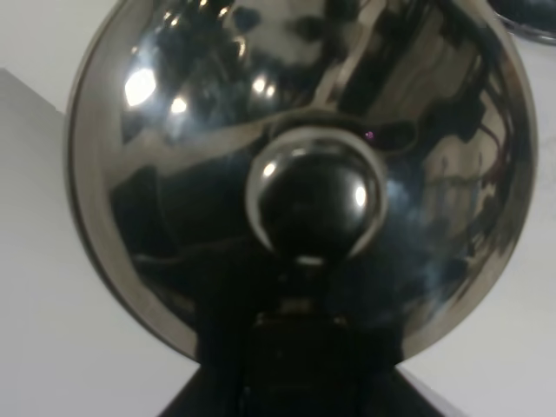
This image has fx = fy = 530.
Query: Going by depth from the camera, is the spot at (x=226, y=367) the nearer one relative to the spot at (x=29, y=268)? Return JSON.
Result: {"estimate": true}
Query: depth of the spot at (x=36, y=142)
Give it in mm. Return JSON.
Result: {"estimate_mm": 437}
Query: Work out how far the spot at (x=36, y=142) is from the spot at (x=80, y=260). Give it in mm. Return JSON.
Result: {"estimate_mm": 104}
